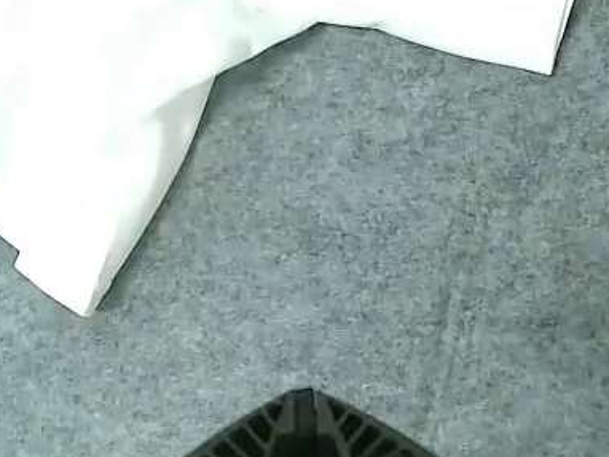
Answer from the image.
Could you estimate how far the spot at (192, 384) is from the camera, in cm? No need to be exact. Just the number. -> 32
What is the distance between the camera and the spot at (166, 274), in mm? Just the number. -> 341
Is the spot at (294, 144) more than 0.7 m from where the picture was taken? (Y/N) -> N.
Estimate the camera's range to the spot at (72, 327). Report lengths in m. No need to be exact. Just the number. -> 0.35
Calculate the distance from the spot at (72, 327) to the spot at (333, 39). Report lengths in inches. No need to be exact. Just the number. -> 7
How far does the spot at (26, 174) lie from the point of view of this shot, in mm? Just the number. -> 346
